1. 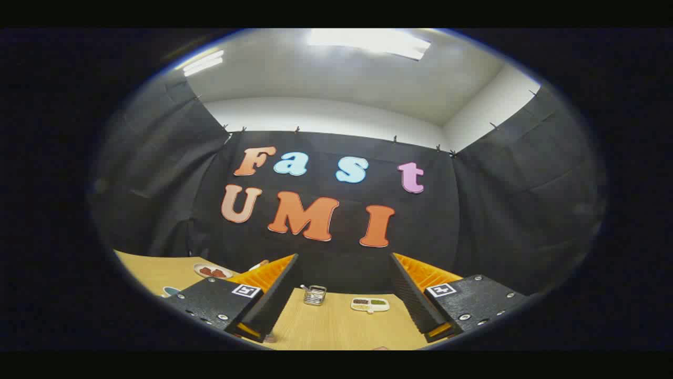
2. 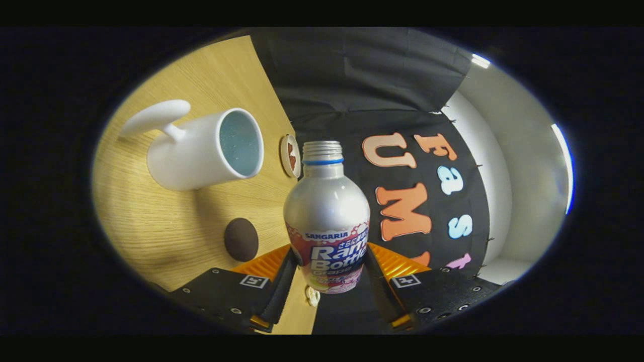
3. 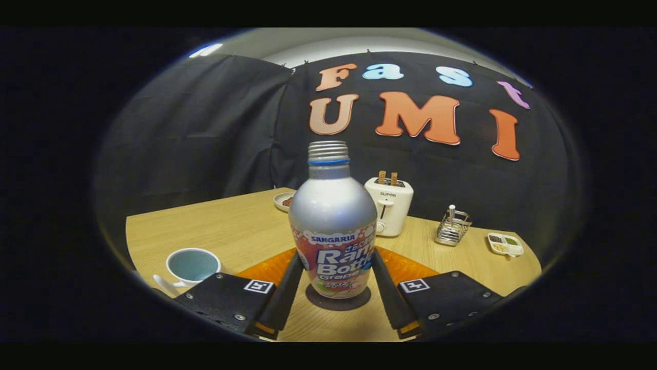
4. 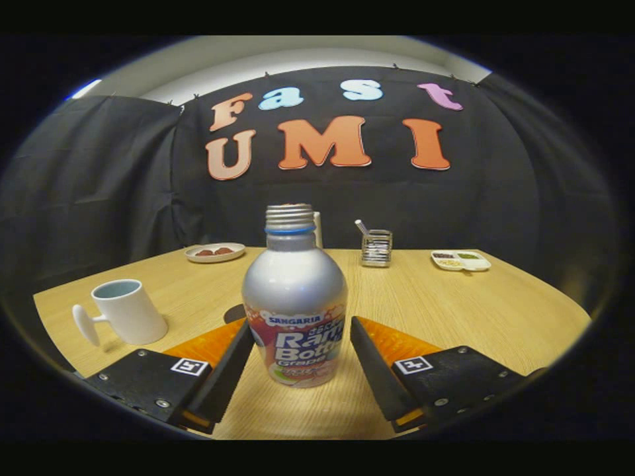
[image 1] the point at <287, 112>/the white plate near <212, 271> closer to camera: The white plate near <212, 271>
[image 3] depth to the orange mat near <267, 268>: 10 centimeters
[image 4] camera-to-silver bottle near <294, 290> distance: 12 centimeters
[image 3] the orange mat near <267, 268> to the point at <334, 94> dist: 94 centimeters
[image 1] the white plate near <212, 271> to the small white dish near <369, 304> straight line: 87 centimeters
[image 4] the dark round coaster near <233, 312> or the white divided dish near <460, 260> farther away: The white divided dish
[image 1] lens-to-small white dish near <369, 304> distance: 72 centimeters
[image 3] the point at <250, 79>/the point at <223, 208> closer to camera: The point at <223, 208>
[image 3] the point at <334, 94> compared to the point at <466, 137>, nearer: The point at <466, 137>
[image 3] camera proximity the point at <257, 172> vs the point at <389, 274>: The point at <389, 274>
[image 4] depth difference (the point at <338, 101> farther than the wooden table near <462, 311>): 48 centimeters
